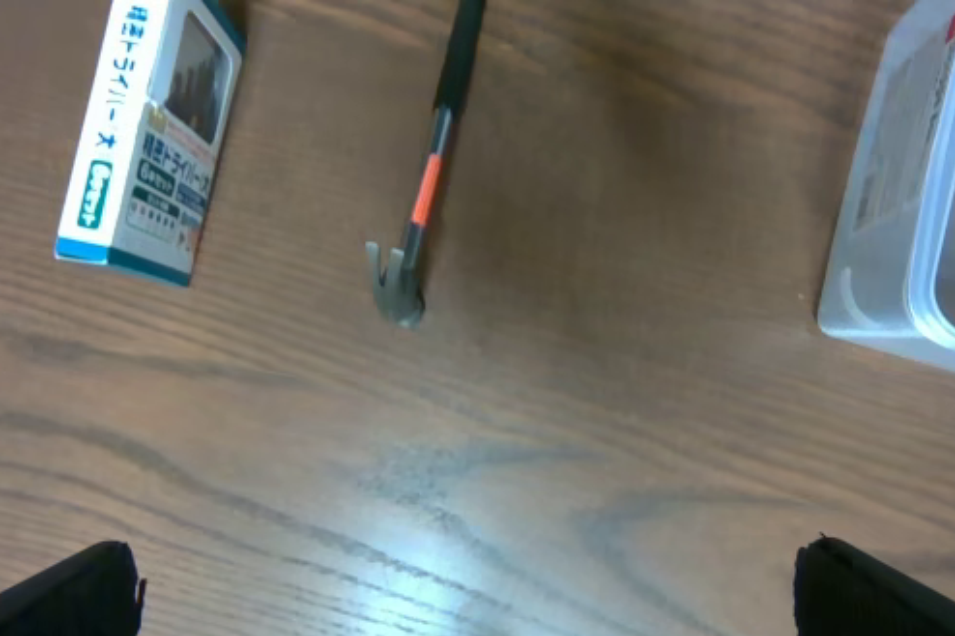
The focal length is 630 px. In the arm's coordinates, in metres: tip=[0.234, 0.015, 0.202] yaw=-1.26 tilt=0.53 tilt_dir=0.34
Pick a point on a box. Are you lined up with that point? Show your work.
Box: at (174, 45)
Spot straight below the gripper: (491, 452)
Offset right in the picture ≈ -0.133 m
Offset up in the picture ≈ 0.172 m
Picture right, in the arm's axes = (cos(yaw), sin(yaw)) = (cos(-1.26), sin(-1.26)) = (0.306, -0.952)
Picture up, in the arm's axes = (-sin(yaw), cos(yaw)) = (0.952, 0.306)
Move = offset right * picture right + offset up * picture up = -0.133 * (0.306, -0.952) + 0.172 * (0.952, 0.306) = (0.123, 0.179) m
New position = tip + move = (0.234, 0.015) + (0.123, 0.179) = (0.357, 0.194) m
Length of the move = sqrt(0.123^2 + 0.179^2) = 0.217 m
Lined up (within 0.02 m)? 0.217 >= 0.02, so no
